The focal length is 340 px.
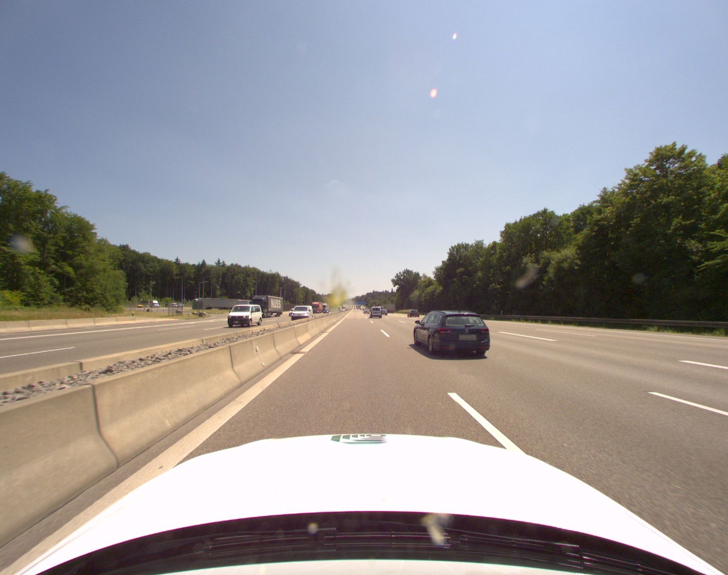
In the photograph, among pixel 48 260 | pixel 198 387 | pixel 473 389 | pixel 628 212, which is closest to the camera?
pixel 198 387

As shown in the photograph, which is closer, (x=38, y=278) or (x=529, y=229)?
(x=529, y=229)

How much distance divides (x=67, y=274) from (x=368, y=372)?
88.6 m

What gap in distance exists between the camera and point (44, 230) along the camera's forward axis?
203ft

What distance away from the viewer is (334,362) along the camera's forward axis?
31.3 ft

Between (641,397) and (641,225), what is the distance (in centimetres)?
2862

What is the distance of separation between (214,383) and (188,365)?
82 cm

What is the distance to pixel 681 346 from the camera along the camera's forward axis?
1302 cm

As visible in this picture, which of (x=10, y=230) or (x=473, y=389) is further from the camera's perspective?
(x=10, y=230)

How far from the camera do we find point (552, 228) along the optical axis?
4981 centimetres

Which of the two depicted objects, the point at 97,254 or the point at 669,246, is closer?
the point at 669,246

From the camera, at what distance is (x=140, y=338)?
18.2 meters

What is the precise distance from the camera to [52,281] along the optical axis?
6383 cm

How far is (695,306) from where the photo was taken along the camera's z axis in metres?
25.1

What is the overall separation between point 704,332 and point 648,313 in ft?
35.3

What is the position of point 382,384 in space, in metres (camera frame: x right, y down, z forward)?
(0.35, 1.95, 6.69)

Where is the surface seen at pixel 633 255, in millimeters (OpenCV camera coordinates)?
(22605, -2575, 29323)

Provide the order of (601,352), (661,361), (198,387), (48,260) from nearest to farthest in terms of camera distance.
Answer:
(198,387)
(661,361)
(601,352)
(48,260)

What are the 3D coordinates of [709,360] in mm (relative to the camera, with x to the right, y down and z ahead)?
(9624, 2047, 9649)

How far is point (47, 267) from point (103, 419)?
269ft

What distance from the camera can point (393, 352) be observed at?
11.6 m

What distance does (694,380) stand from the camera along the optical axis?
7.11m

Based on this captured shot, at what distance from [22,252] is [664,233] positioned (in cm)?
8321
